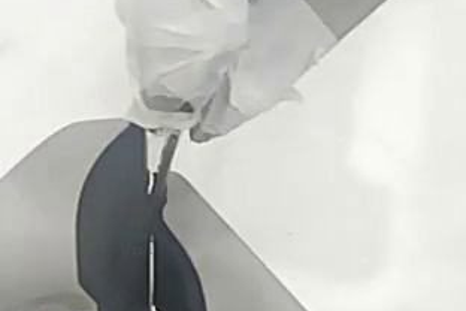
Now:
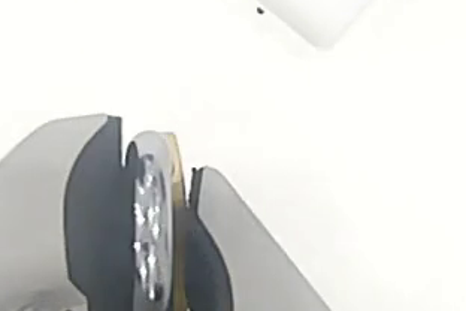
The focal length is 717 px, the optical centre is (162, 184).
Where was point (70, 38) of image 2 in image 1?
out of view
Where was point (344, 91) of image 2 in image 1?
out of view
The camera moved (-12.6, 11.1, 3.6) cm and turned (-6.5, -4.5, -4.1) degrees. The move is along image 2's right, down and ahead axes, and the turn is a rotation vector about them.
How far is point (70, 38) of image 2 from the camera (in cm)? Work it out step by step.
In image 1: out of view, so can't triangulate
Depth ~ 17.1 cm
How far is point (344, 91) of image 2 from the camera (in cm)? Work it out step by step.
In image 1: out of view, so can't triangulate
Depth ~ 17.7 cm
